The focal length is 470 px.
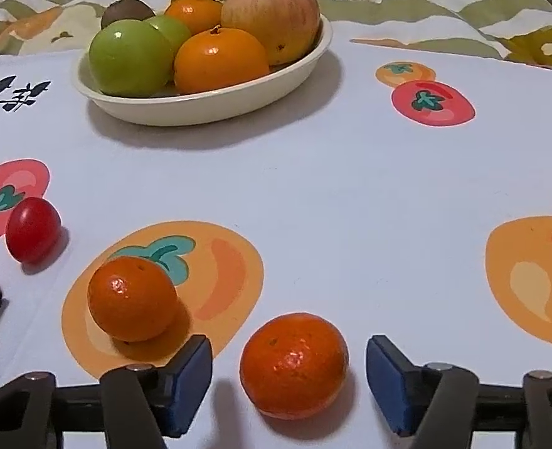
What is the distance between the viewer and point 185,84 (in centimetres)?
28.1

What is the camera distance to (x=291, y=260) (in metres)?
0.219

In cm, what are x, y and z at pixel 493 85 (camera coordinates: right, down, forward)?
(16.9, -10.9, 32.5)

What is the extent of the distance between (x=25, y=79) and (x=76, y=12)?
0.757m

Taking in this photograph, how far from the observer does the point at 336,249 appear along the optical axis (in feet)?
0.727

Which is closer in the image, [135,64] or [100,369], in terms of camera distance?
[100,369]

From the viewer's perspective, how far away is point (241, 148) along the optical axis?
284 mm

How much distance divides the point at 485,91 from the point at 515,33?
25.61 inches

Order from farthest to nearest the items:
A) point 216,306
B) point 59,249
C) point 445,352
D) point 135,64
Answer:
point 135,64 → point 59,249 → point 216,306 → point 445,352

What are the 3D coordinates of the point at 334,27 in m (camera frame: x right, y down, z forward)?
(0.105, -0.359, 0.793)

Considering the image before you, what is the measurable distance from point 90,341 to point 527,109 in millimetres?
319

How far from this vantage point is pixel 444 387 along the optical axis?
0.085 meters

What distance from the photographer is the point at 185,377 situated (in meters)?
0.108

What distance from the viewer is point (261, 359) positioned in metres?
0.150

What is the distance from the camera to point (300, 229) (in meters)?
0.233

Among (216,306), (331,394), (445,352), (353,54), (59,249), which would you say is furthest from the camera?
(353,54)

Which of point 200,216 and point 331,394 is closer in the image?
point 331,394

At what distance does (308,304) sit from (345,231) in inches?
1.86

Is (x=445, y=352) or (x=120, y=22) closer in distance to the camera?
(x=445, y=352)

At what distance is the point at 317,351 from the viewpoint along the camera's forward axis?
0.148m

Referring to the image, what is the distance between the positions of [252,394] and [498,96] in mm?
285

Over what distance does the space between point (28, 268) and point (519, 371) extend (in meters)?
0.244

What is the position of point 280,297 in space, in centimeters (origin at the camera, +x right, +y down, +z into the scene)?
(0.2, 3.2, 20.5)
